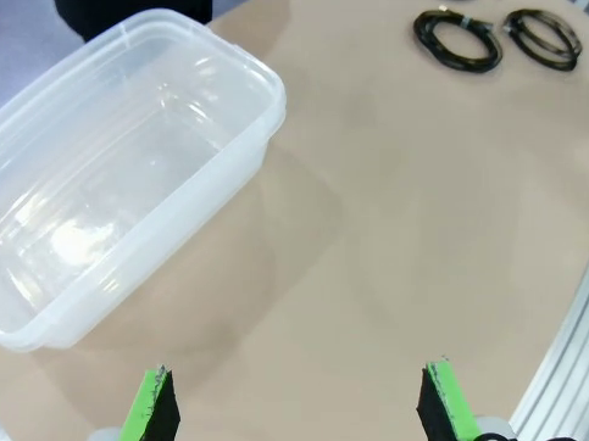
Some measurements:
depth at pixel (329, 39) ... 0.585 meters
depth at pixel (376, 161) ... 0.497 meters
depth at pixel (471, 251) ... 0.457 meters
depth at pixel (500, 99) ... 0.571 meters
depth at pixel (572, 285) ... 0.451 meters
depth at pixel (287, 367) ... 0.387 meters
